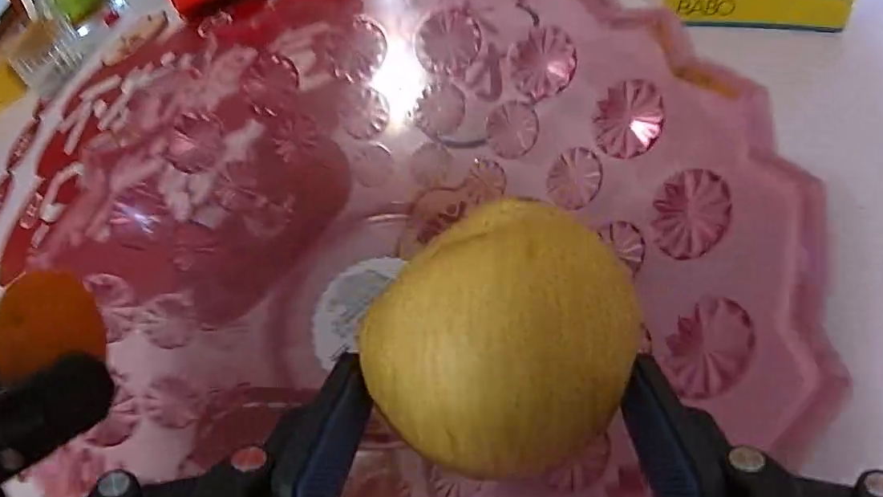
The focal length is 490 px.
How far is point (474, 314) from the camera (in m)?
0.092
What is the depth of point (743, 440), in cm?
9.5
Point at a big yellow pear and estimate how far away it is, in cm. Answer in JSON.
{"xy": [500, 345], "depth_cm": 8.9}
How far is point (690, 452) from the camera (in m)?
0.078
